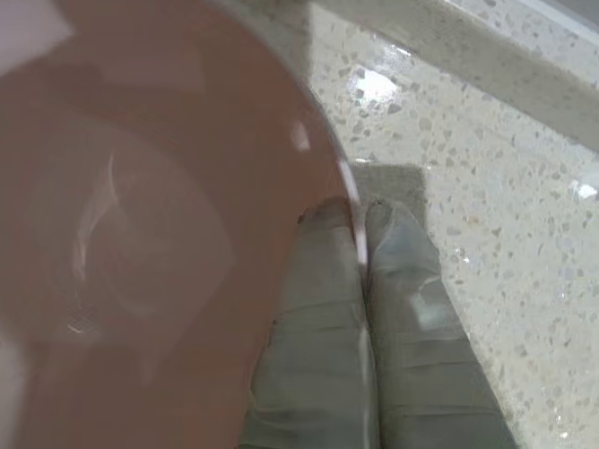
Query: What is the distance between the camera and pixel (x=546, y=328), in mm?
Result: 233
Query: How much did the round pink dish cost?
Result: The photo doesn't show what the dish cost, so I can't tell.
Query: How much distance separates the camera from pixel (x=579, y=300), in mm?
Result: 234
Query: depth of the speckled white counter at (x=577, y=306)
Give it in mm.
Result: 234
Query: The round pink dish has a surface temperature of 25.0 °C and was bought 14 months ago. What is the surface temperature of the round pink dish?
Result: Its surface temperature is 25.0 °C.
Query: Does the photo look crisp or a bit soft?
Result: A bit soft and blurry
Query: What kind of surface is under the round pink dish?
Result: A pale, speckled surface
